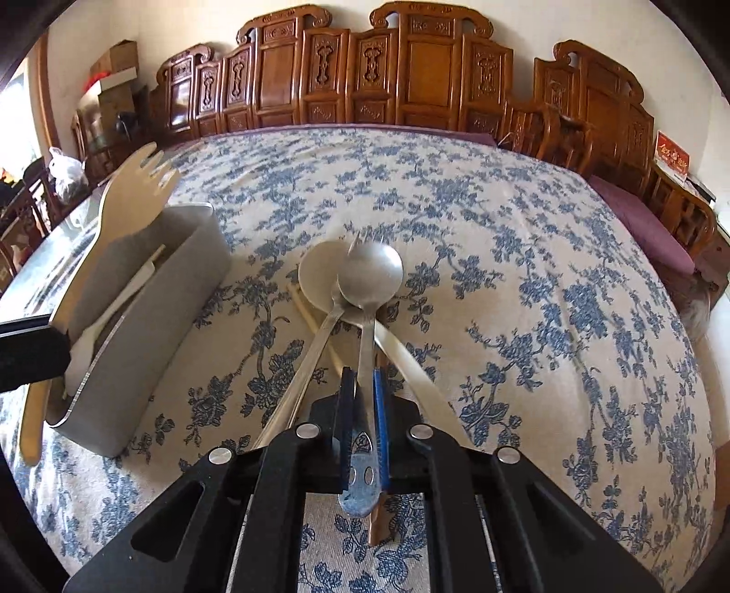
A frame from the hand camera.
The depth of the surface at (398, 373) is 160 mm.
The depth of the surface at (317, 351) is 164 mm.
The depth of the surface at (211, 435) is 132 mm.
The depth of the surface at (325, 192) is 313 mm.
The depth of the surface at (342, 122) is 1049 mm.
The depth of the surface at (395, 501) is 112 mm.
